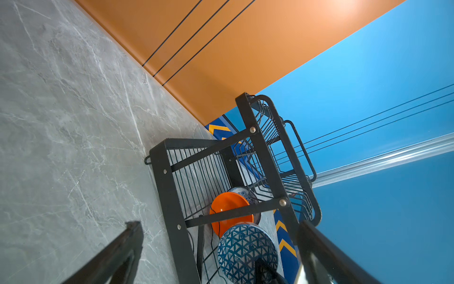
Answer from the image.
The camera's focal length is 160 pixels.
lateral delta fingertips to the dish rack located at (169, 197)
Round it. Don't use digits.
Nine centimetres left

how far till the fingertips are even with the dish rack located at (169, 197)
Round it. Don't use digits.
Sixteen centimetres

